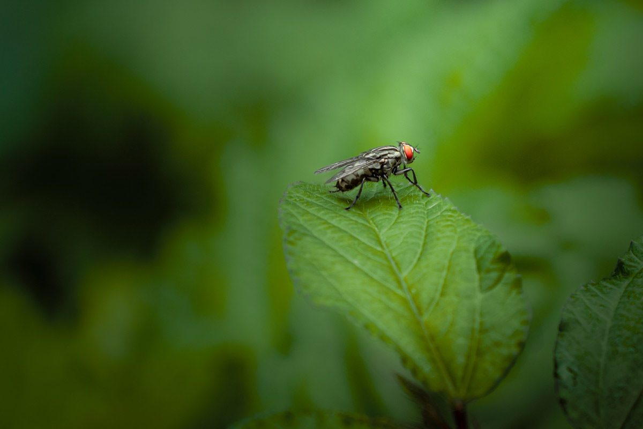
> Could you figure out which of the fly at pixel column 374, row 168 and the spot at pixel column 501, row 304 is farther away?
The fly at pixel column 374, row 168
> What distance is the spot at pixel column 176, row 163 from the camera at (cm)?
5 centimetres
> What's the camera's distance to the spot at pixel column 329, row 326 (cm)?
4 centimetres
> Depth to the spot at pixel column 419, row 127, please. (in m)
0.05 metres
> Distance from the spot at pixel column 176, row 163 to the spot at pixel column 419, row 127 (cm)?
3 centimetres
